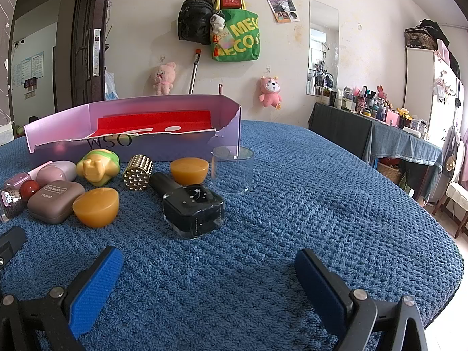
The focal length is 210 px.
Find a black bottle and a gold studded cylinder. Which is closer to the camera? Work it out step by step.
Black bottle: pixel (192, 208), depth ≈ 12.7 cm
Gold studded cylinder: pixel (138, 172), depth ≈ 17.5 cm
Compare the depths: 12.7 < 17.5
Closer to the camera: black bottle
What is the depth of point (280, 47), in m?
1.188
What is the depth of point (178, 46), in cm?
118.0
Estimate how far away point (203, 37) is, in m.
1.061
